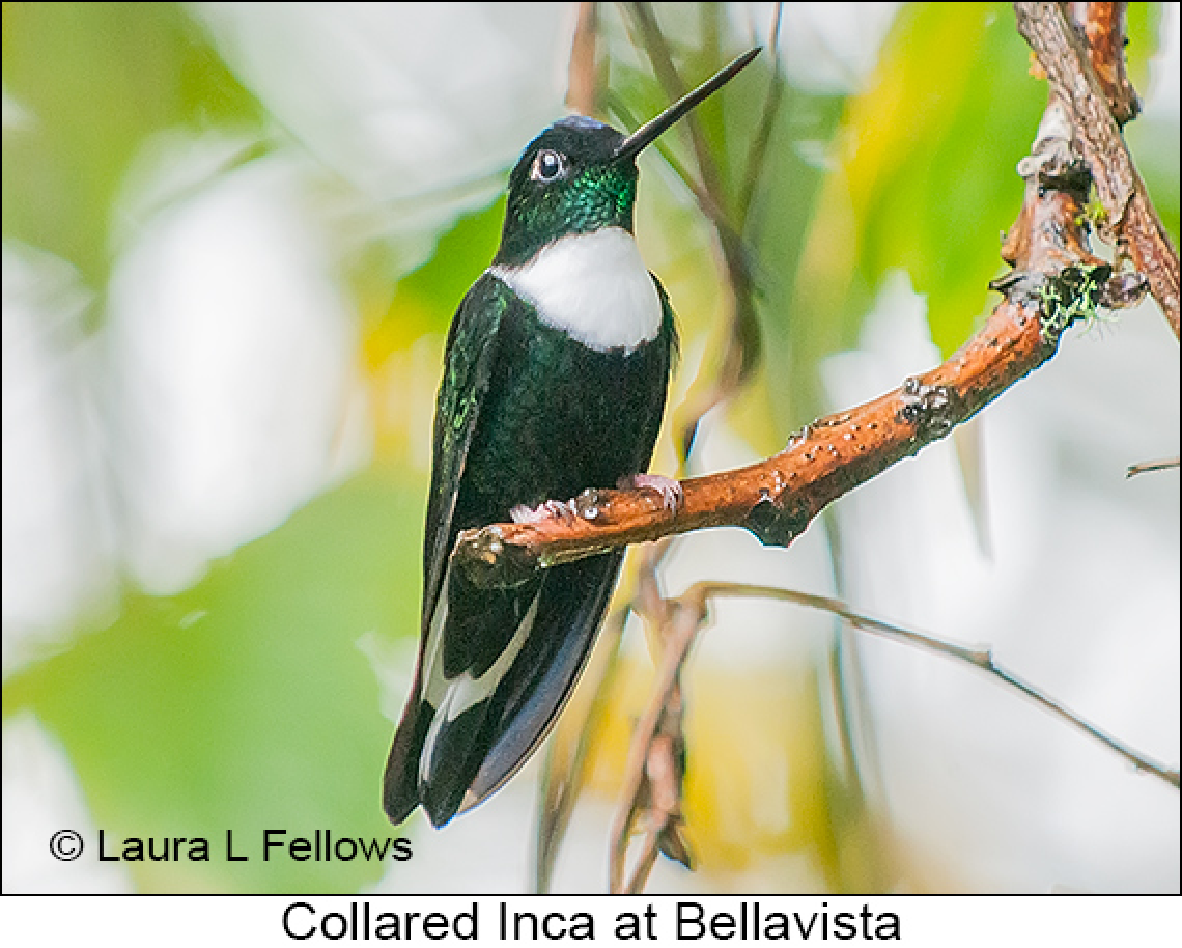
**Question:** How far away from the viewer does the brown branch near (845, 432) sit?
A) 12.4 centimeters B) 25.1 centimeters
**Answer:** B

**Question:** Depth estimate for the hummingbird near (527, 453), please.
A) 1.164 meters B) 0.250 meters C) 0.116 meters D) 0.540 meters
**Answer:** B

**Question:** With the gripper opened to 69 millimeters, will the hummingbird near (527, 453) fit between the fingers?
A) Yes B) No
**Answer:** A

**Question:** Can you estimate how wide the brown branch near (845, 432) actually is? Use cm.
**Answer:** 1.1 centimeters.

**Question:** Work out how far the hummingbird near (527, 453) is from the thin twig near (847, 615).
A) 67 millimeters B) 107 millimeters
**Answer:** A

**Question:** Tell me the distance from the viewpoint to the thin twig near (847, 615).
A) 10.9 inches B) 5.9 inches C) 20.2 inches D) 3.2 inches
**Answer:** A

